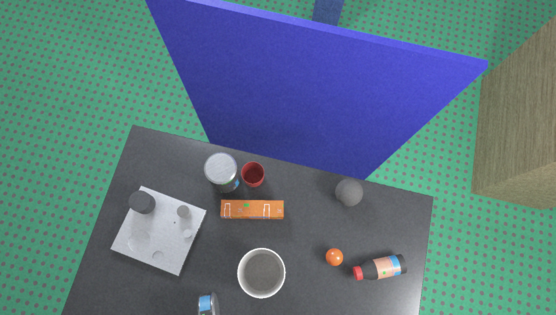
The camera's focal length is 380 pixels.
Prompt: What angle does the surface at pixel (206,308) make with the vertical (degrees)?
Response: 70°

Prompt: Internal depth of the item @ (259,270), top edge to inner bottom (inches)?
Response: 5.7 inches

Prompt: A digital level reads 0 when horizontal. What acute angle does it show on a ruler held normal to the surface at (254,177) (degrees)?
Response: 90°

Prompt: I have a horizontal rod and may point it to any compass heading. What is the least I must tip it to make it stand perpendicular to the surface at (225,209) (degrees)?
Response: 90°

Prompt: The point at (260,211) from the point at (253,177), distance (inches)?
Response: 4.0 inches

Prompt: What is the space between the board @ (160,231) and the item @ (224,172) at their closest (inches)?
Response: 2.2 inches

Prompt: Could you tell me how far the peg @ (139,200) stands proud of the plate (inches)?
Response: 1.8 inches

